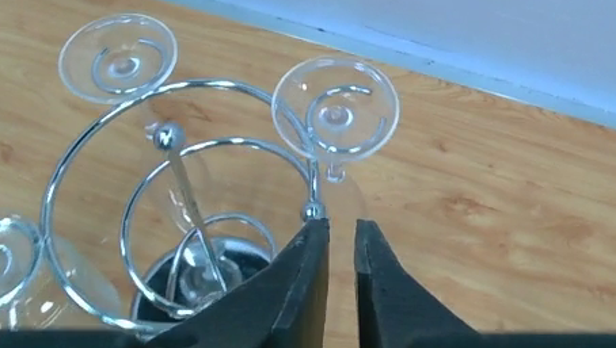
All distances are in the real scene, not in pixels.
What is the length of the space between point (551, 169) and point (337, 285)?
0.862ft

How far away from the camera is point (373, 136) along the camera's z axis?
315mm

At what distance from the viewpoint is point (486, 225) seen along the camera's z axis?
0.572 metres

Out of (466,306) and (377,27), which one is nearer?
(466,306)

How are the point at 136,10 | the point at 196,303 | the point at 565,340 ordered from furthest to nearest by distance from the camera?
the point at 136,10, the point at 196,303, the point at 565,340

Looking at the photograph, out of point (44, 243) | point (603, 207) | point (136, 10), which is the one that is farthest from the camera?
point (136, 10)

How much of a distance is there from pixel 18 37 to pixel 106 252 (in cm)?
28.9

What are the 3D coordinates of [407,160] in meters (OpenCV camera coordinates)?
(0.106, -0.014, 0.606)

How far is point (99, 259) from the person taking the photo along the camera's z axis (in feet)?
1.822

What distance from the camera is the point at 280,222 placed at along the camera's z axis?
1.879ft

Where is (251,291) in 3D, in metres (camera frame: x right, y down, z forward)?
(-0.009, 0.019, 0.098)

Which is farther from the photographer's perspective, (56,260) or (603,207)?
(603,207)

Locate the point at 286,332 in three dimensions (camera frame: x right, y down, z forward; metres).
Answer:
(-0.003, 0.023, 0.087)

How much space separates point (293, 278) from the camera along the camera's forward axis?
0.346 ft

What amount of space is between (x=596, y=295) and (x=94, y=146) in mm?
517

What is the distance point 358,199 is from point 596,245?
0.798 feet

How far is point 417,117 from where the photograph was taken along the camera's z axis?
2.074 ft

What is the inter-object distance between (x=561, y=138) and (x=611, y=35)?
121 mm

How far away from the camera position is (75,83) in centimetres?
36.0

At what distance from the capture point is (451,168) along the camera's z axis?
60.2 cm

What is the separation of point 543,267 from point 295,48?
1.187ft

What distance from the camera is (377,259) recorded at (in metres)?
0.113
